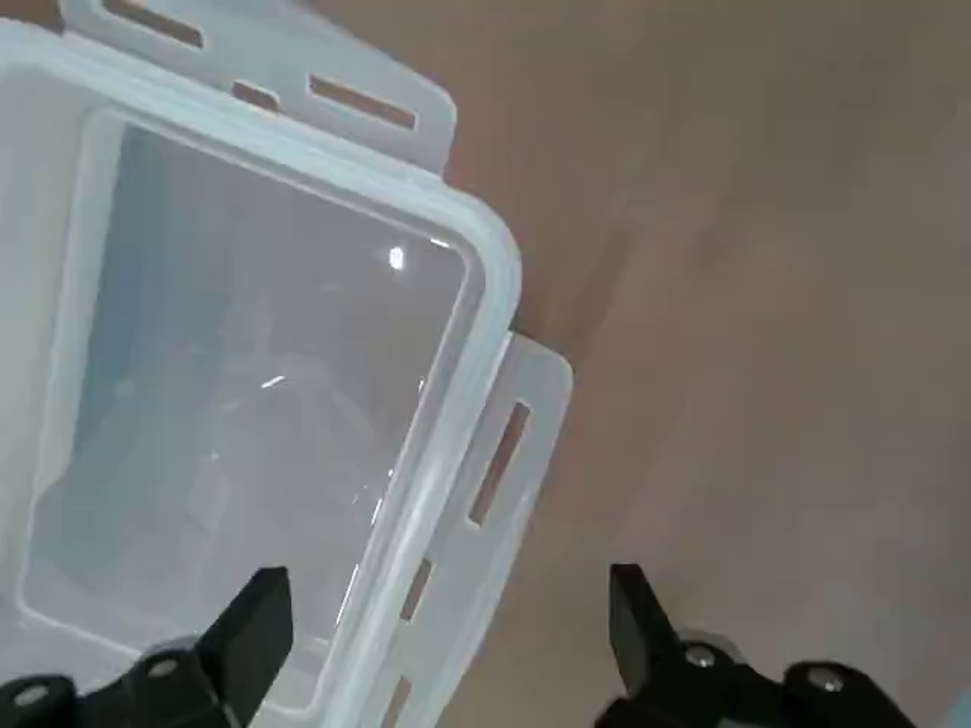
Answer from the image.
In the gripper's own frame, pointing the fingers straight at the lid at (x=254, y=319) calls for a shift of 4.0 in left and 2.5 in up.
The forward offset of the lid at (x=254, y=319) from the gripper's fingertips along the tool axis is 5.1 in.
